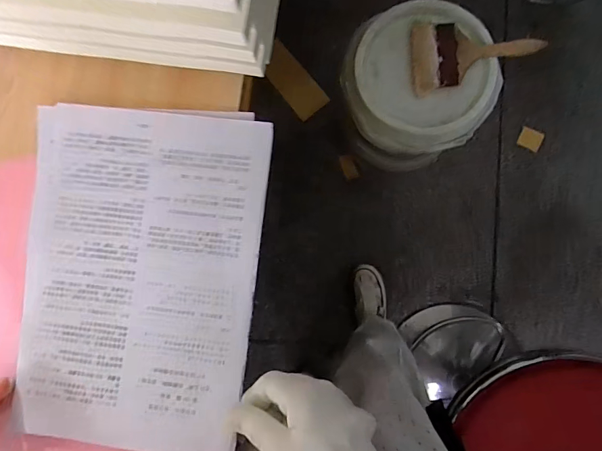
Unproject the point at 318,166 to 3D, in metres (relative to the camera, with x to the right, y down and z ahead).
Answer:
(0.052, -0.171, 1.145)

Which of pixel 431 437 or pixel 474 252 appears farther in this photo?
pixel 474 252

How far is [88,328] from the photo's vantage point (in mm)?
354

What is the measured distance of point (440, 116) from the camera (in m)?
0.709

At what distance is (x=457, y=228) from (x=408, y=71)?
60.1 centimetres

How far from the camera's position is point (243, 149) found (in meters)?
0.354

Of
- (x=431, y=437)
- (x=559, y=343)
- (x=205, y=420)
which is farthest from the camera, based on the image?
(x=559, y=343)

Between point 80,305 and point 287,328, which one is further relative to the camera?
point 287,328

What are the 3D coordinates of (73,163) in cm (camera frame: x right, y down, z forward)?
(-21.2, -5.7, 36.3)

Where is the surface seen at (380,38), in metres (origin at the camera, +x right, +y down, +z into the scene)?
(0.144, -0.338, 0.715)

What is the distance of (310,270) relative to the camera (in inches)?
44.65

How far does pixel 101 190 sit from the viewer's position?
0.362 m

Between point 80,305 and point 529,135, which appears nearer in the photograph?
point 80,305

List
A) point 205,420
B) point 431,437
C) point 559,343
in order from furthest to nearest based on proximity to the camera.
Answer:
point 559,343 → point 431,437 → point 205,420

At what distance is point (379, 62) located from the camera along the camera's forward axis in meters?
0.711

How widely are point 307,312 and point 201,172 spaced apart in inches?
33.06

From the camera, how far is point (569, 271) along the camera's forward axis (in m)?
1.075

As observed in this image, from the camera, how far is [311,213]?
1139mm

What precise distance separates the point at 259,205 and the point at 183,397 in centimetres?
18.1

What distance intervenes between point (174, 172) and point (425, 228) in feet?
3.132

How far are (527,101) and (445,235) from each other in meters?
0.473

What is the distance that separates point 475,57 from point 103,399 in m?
0.753

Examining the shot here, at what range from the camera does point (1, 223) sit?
0.389 m
